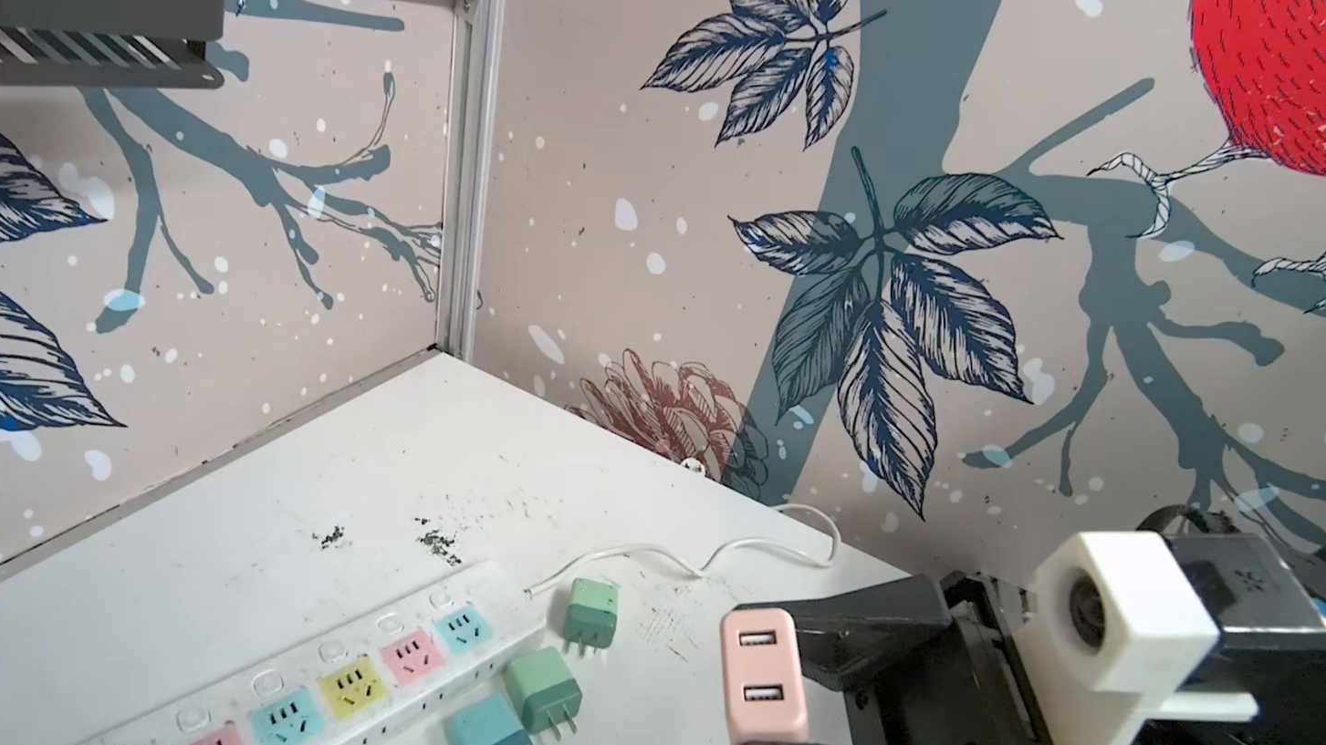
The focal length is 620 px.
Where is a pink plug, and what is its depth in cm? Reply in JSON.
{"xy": [764, 675], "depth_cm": 20.4}
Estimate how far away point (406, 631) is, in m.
0.446
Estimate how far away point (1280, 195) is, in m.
0.461
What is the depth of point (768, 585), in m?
0.608
